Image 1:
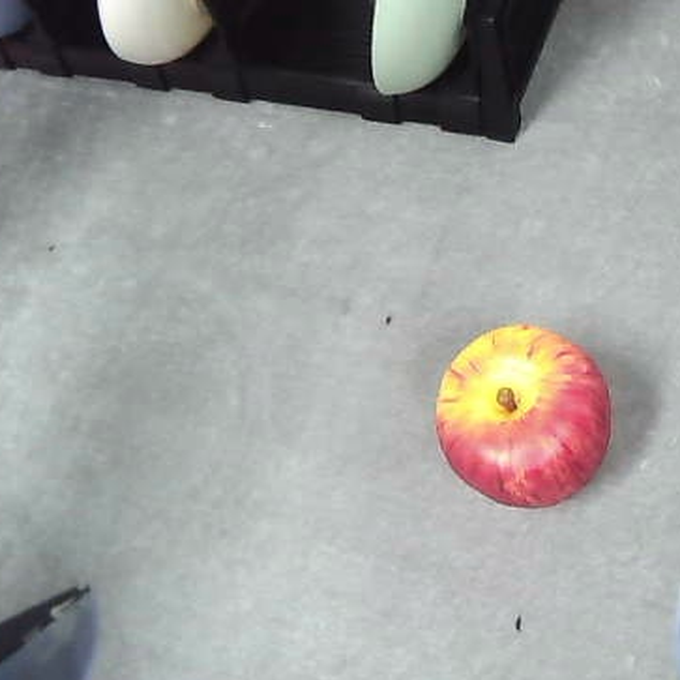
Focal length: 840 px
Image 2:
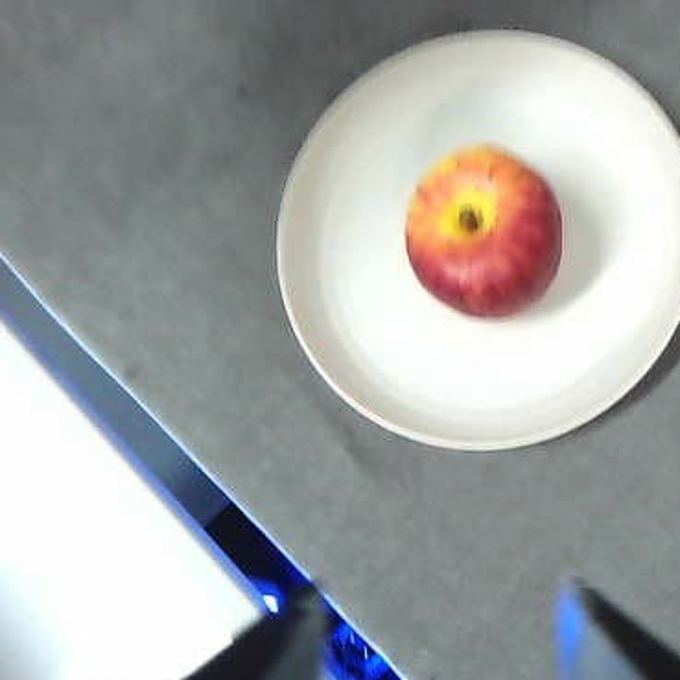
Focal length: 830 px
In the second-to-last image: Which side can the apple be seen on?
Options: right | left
right
